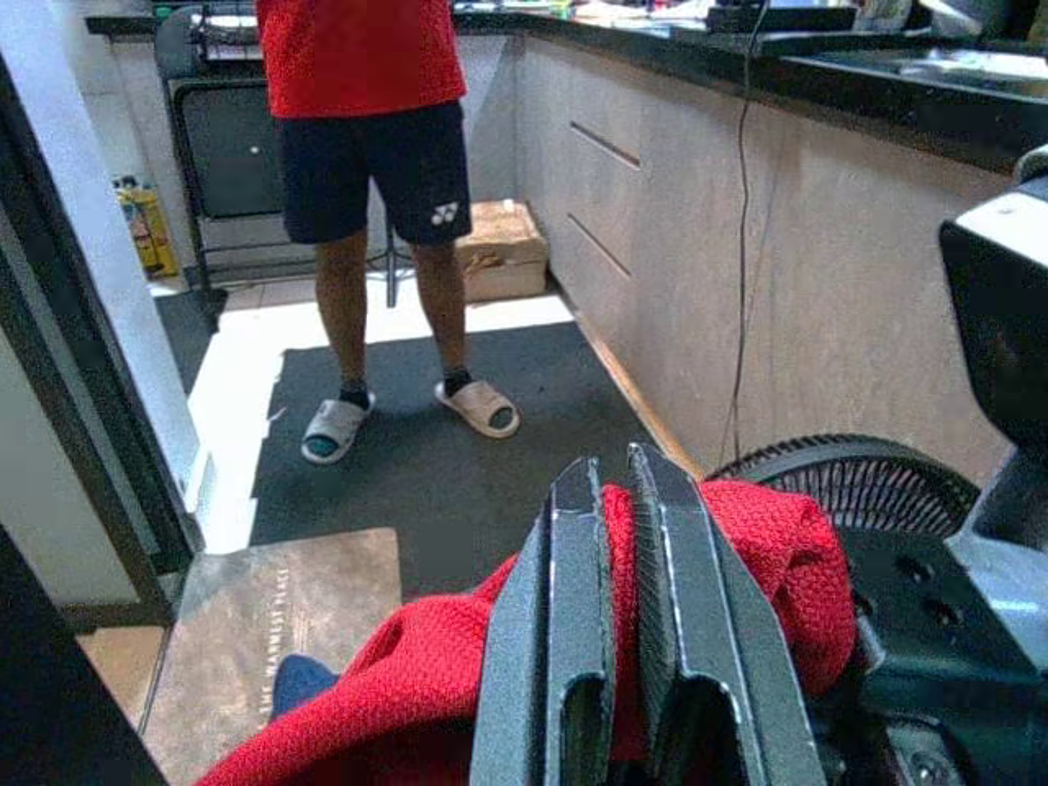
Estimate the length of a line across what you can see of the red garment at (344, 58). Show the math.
Real size ≈ 31.0 cm
Edges: (266, 58), (457, 58)
Size in pixels = 457 - 266 = 191 px
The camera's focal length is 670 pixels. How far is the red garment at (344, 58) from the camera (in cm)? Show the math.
Distance = focal length × real size / size in pixels = 670 × 31.0 / 191 = 108.7 cm
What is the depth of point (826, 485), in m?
0.478
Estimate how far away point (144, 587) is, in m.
0.975
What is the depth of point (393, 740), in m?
0.087
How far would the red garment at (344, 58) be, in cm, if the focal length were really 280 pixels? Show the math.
Distance = focal length × real size / size in pixels = 280 × 31.0 / 191 = 45.4 cm
